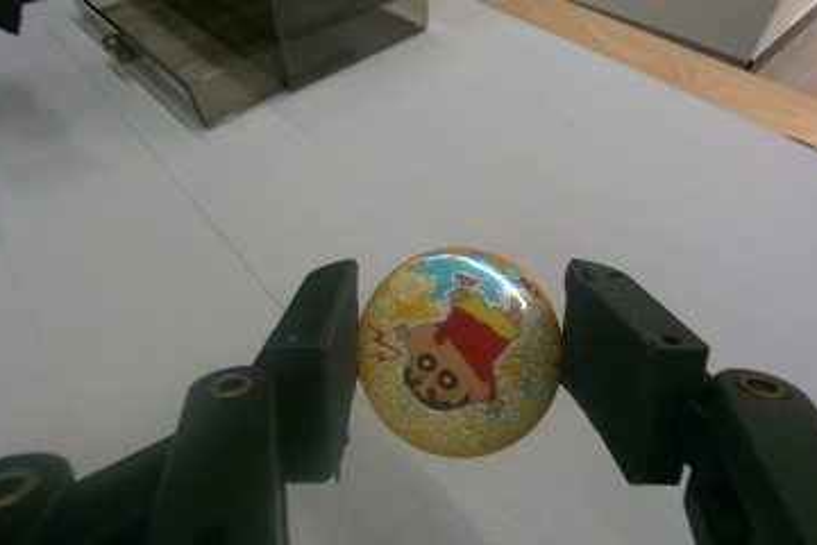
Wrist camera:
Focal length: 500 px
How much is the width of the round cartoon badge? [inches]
1.4 inches
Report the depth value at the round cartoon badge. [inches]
3.3 inches
